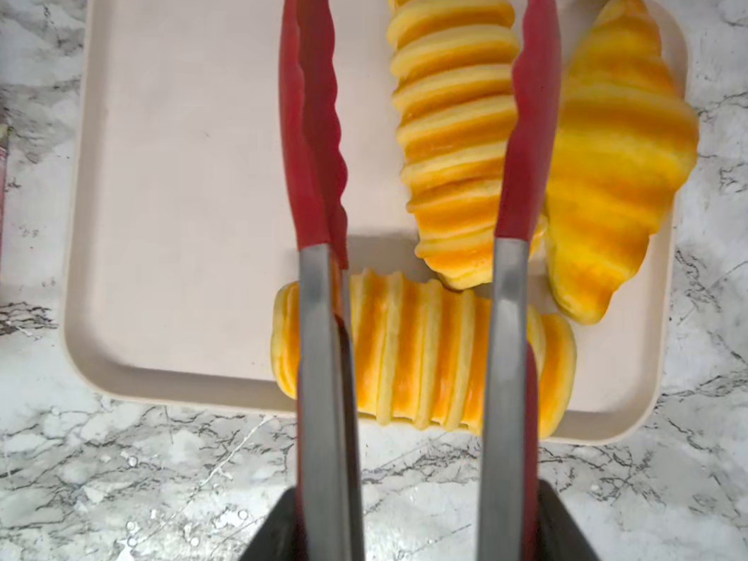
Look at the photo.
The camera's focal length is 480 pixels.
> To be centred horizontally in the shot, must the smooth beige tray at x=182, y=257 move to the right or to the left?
right
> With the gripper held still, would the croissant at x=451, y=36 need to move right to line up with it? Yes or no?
No
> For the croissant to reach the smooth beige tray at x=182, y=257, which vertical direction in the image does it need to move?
down
